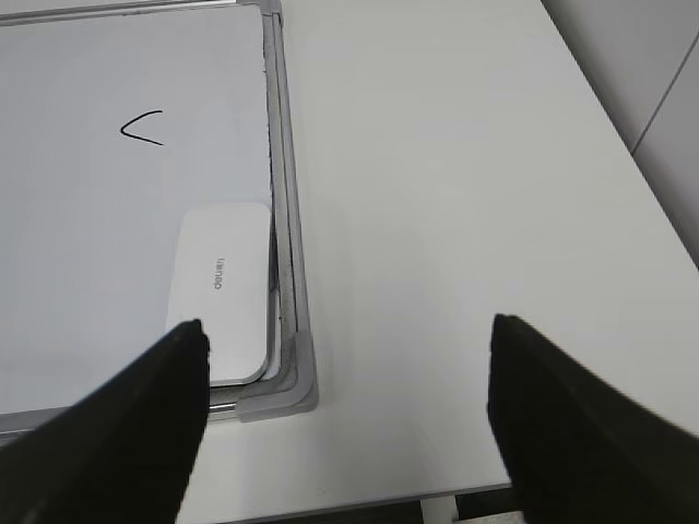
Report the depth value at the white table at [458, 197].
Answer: About 444 millimetres.
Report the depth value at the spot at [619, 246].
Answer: About 411 millimetres.
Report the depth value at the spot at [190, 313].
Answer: About 332 millimetres.
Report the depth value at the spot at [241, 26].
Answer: About 583 millimetres.
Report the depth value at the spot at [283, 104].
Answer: About 507 millimetres.
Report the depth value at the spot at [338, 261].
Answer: About 407 millimetres.
